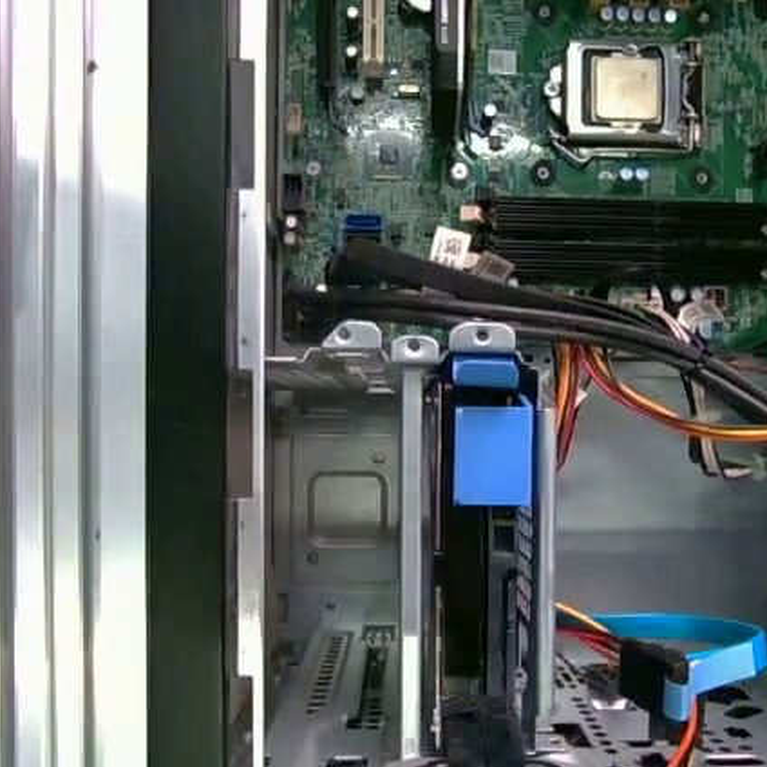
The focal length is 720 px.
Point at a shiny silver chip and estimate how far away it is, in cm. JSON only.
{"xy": [624, 91], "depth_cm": 32.5}
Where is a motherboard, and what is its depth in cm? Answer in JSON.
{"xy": [597, 145], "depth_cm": 32.8}
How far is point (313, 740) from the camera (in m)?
0.211
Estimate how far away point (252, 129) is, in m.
0.176
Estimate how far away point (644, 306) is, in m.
0.309
